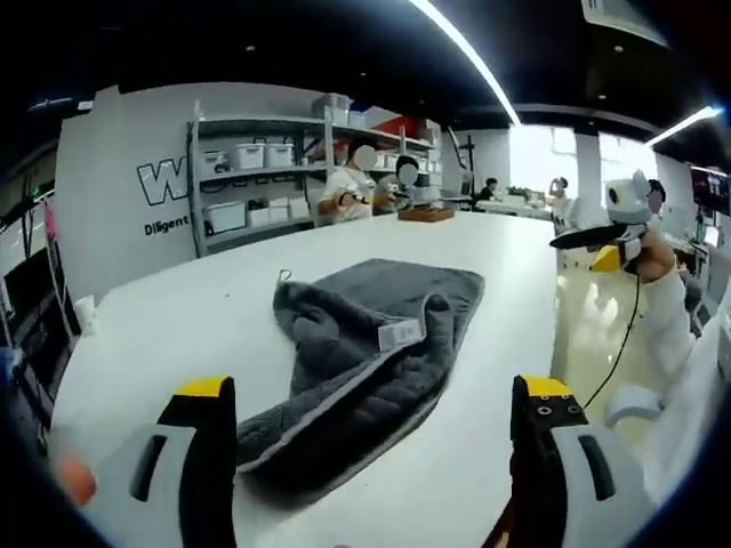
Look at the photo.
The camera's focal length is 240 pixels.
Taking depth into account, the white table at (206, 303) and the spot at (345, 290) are 12.9 inches apart.
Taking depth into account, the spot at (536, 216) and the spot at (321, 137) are 127.9 inches apart.
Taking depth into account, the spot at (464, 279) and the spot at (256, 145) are 86.8 inches apart.
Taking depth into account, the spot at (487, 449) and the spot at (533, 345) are 7.3 inches apart.
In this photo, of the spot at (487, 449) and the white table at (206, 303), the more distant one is the white table at (206, 303).
